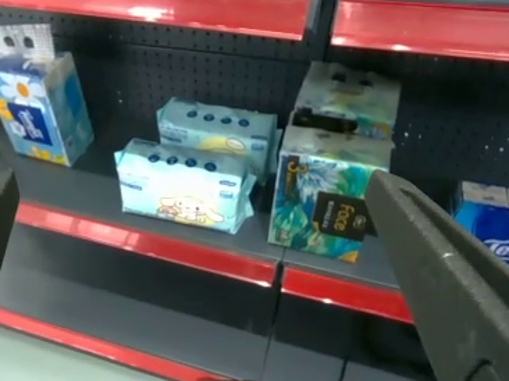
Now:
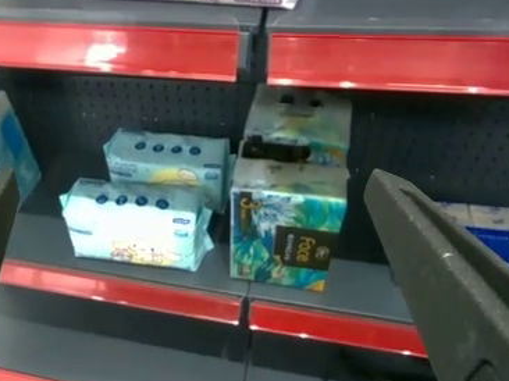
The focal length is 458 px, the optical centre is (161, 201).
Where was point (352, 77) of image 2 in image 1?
[411, 41]
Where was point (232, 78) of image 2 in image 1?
[299, 37]
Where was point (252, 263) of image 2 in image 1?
[290, 229]
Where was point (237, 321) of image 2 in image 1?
[268, 284]
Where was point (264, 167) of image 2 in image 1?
[313, 134]
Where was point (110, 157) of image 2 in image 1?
[162, 122]
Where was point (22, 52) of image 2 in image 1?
[109, 3]
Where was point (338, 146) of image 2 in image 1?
[385, 122]
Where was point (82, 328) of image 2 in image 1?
[115, 290]
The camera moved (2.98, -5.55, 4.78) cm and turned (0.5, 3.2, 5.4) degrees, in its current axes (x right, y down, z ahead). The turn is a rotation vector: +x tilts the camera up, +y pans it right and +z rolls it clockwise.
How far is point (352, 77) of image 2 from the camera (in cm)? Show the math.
In image 1: (411, 41)
Lens distortion: small
With the camera's turn undone = (411, 41) rotated by (-0.5, -3.2, -5.4) degrees = (363, 29)
Disparity in y = 29 - 77 = -48 px
Pixels from centre = 29 - 201 = -172 px
Depth = (focal length * move down - pixels from centre * move ahead) / disparity = (458 * (-5.55) - (-172) * 4.78) / (-48) = (-2541.9 - (-822.16)) / (-48) = -1719.74 / (-48) = 35.8 cm
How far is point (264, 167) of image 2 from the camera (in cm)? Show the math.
In image 1: (313, 134)
Lens distortion: small
With the camera's turn undone = (313, 134) rotated by (-0.5, -3.2, -5.4) degrees = (278, 127)
Disparity in y = 127 - 167 = -40 px
Pixels from centre = 127 - 201 = -74 px
Depth = (focal length * move down - pixels from centre * move ahead) / disparity = (458 * (-5.55) - (-74) * 4.78) / (-40) = (-2541.9 - (-353.72)) / (-40) = -2188.18 / (-40) = 54.7 cm
